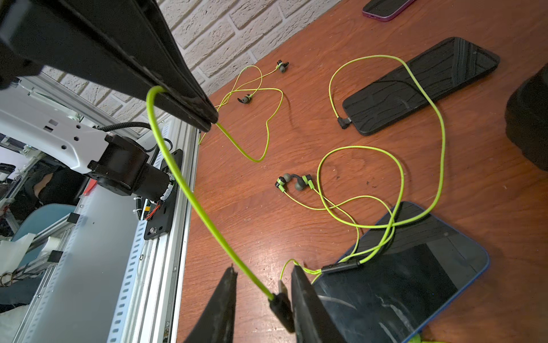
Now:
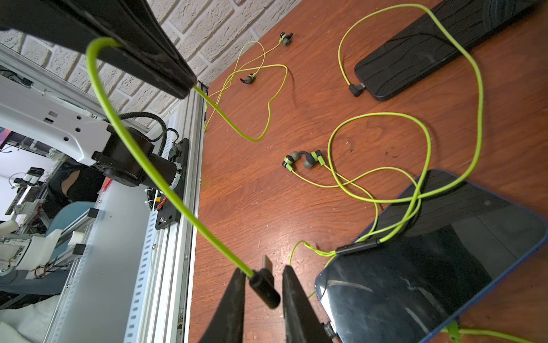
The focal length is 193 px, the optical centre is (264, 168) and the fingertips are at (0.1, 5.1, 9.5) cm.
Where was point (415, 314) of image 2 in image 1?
[387, 329]
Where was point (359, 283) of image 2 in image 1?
[341, 299]
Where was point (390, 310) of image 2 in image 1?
[366, 324]
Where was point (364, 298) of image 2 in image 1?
[345, 313]
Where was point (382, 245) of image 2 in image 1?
[361, 266]
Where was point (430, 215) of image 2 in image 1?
[402, 241]
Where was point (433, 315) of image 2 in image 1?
[401, 329]
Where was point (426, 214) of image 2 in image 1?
[398, 240]
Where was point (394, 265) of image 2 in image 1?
[370, 284]
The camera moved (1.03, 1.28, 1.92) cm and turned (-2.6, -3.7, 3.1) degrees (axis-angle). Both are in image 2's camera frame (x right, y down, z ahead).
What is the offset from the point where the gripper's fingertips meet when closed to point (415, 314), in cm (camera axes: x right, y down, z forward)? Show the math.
Same point in image 1: (387, 329)
Lens distortion: small
With the camera's turn undone = (387, 329) rotated by (2.6, 3.7, -3.1) degrees = (409, 314)
Parallax in x = 409 - 415 = -6 px, too small to triangulate
Depth by eye ≈ 12.8 cm
Right of the camera ≈ 10.0 cm
Down from the camera ≈ 9.1 cm
Offset = (right, down, depth) - fingertips = (10.0, 9.1, 12.8) - (0.1, 5.1, 9.5) = (9.9, 4.0, 3.3) cm
Between the fingers? no
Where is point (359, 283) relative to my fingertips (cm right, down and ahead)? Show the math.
Same point in image 1: (341, 299)
Lens distortion: small
With the camera's turn undone = (341, 299) rotated by (2.6, 3.7, -3.1) degrees = (360, 286)
Parallax in y = 286 - 283 = 3 px, too small to triangulate
Depth by eye ≈ 15.5 cm
Right of the camera ≈ 7.6 cm
Down from the camera ≈ 8.6 cm
Offset = (right, down, depth) - fingertips = (7.6, 8.6, 15.5) - (0.1, 5.1, 9.5) = (7.5, 3.5, 6.0) cm
Between the fingers? no
